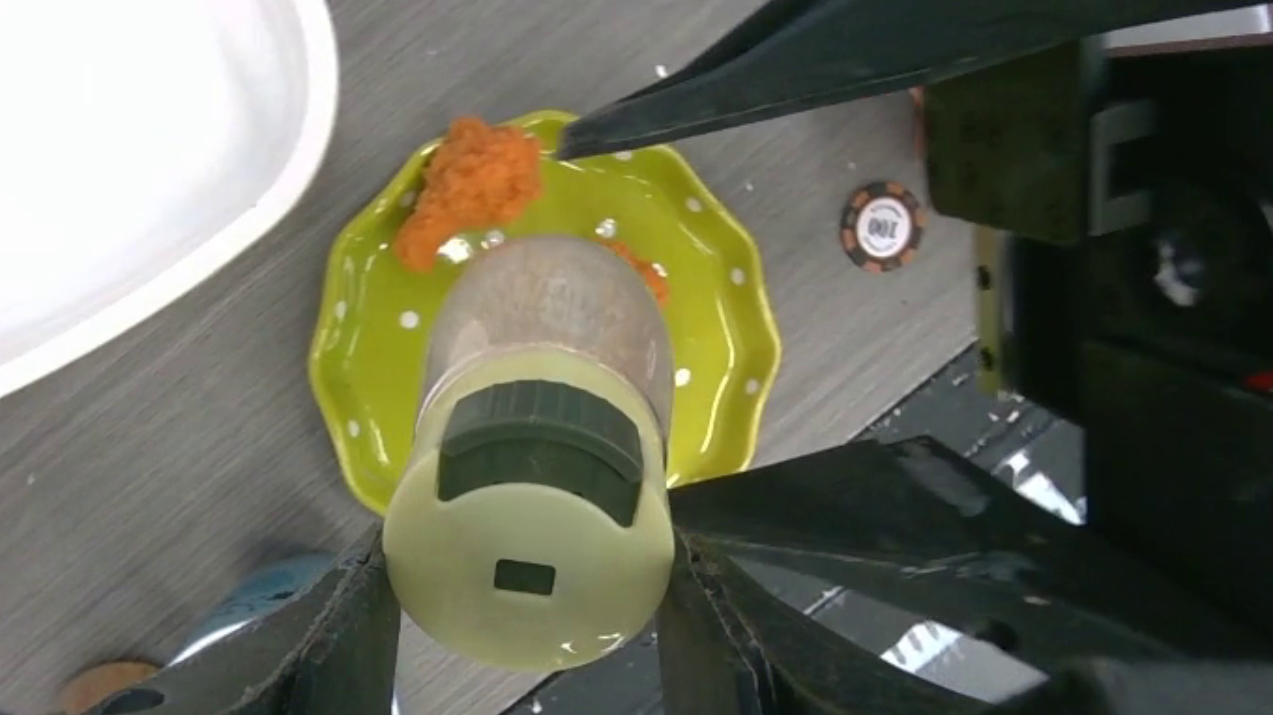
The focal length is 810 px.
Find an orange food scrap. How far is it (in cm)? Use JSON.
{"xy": [482, 175], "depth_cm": 28.9}
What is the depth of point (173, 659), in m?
0.36
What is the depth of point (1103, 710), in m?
0.04
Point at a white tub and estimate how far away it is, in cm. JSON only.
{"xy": [40, 145], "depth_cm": 30.7}
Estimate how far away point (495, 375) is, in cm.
13.3
